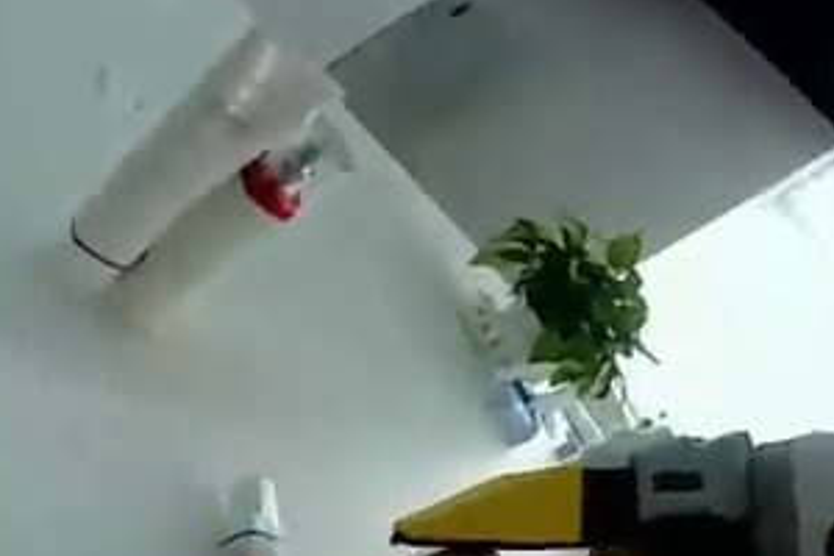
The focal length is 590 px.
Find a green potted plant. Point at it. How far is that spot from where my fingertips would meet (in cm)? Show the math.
Where the fingertips would meet: at (425, 545), depth ≈ 12.4 cm
Green potted plant: at (574, 276), depth ≈ 106.2 cm
Ahead = object depth − fingertip depth = 106.2 − 12.4 = 93.8 cm
Right of the fingertips ≈ 25.4 cm
Down from the fingertips ≈ -12.9 cm
Total distance = √(ahead² + right² + down²) = √(93.8² + 25.4² + (-12.9)²) = 98.0 cm
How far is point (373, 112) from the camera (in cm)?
325.2
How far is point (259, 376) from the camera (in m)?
0.42
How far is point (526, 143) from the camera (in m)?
2.83
